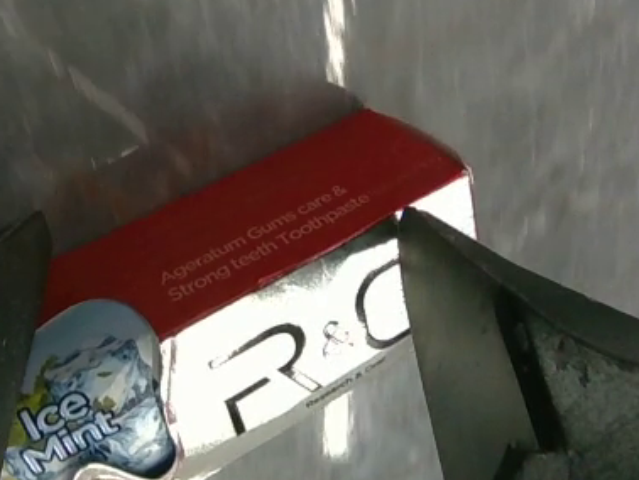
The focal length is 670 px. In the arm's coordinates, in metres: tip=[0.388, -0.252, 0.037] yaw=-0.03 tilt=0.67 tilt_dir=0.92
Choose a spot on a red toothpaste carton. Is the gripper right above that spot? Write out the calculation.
Red toothpaste carton: pixel (237, 308)
Where the gripper would land: (186, 192)
Error right in the image ≈ -0.001 m
Error up in the image ≈ -0.014 m
Image right, in the arm's axes = (cos(yaw), sin(yaw)) = (cos(-0.03), sin(-0.03)) = (1.000, -0.030)
Image up, in the arm's axes = (-sin(yaw), cos(yaw)) = (0.030, 1.000)
Move = error right × image right + error up × image up = -0.001 × (1.000, -0.030) + (-0.014) × (0.030, 1.000) = (-0.001, -0.014) m
New position = tip + move = (0.388, -0.252) + (-0.001, -0.014) = (0.387, -0.266) m
Length of the move = √((-0.001)² + (-0.014)²) = 0.014 m
Lined up (within 0.02 m)? 0.014 < 0.02, so yes
